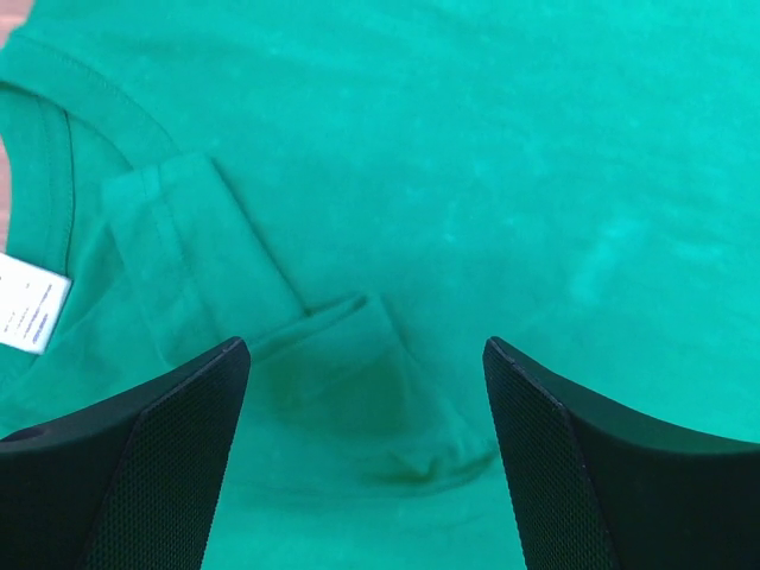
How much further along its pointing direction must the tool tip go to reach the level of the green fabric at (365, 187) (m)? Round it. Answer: Approximately 0.07 m.
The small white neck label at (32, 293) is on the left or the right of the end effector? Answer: Left.
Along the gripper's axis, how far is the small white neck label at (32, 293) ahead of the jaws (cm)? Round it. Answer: Approximately 3 cm.
